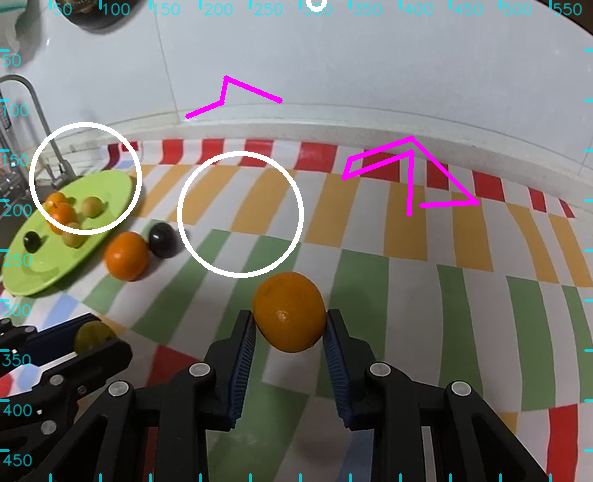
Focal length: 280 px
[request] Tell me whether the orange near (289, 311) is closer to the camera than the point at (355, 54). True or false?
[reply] True
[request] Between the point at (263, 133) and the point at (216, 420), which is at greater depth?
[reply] point at (263, 133)
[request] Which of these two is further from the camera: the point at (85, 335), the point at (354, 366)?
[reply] point at (85, 335)
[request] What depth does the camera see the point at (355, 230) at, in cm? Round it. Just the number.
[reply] 23
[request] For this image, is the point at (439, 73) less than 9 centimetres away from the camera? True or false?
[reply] False
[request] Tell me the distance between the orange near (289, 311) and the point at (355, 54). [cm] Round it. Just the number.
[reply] 27
